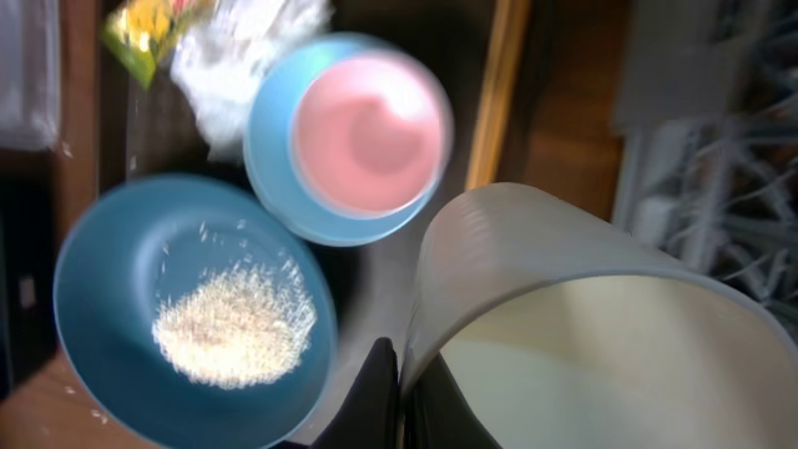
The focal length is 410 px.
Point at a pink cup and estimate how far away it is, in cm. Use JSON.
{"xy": [372, 122], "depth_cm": 27.4}
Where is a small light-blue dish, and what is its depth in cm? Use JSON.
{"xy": [176, 226], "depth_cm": 30.4}
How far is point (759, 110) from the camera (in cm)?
24.4
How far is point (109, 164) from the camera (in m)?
0.307
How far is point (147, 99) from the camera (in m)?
0.293
